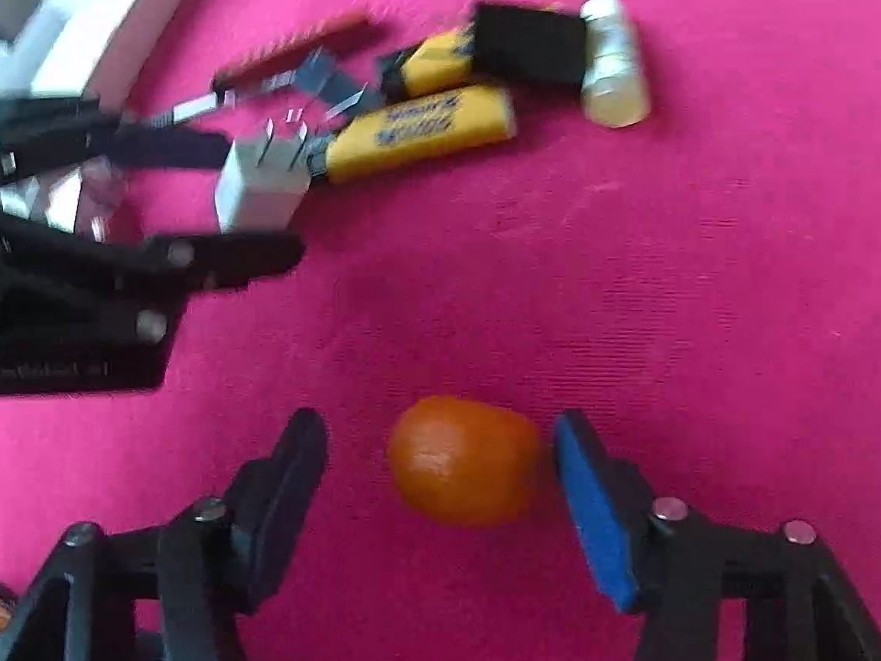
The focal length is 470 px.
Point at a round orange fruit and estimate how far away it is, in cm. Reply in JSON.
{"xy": [466, 460], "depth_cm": 10.6}
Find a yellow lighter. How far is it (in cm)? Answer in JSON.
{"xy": [398, 135], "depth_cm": 15.8}
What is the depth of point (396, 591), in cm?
13.1
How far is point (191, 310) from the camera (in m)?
0.178
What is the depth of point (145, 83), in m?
0.236
